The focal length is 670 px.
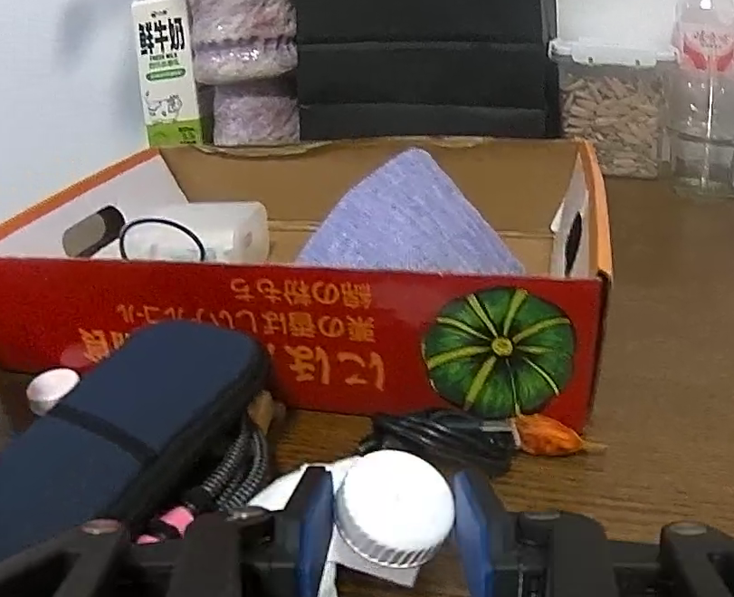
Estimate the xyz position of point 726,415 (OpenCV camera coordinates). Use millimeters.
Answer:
(160, 51, 266)

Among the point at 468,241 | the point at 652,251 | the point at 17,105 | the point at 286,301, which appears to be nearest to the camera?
the point at 286,301

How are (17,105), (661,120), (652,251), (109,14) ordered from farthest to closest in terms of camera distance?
1. (17,105)
2. (109,14)
3. (661,120)
4. (652,251)

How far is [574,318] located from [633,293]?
16.3cm

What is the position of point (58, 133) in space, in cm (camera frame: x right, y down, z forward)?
(-50.0, -26.8, 98.8)

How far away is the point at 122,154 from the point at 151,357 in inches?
31.44

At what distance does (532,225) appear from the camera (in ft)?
1.519

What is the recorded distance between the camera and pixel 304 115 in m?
0.692

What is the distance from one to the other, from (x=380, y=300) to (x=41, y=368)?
0.664 ft

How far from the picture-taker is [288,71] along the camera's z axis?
2.339 feet

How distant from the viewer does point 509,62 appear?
0.591 metres

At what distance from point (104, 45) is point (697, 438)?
3.040ft

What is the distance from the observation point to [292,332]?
0.277m

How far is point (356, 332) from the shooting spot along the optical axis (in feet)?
0.880

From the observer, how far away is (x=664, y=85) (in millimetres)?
555

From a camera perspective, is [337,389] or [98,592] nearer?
[98,592]

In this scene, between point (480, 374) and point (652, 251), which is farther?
point (652, 251)

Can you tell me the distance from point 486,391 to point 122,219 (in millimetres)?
309

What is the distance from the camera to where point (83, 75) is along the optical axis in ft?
3.024

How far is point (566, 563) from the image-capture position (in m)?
0.080

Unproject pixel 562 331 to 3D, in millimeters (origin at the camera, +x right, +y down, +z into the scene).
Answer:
(73, 12, 244)

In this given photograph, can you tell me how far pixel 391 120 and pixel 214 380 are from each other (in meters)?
0.477

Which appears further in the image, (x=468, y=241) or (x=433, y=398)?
(x=468, y=241)
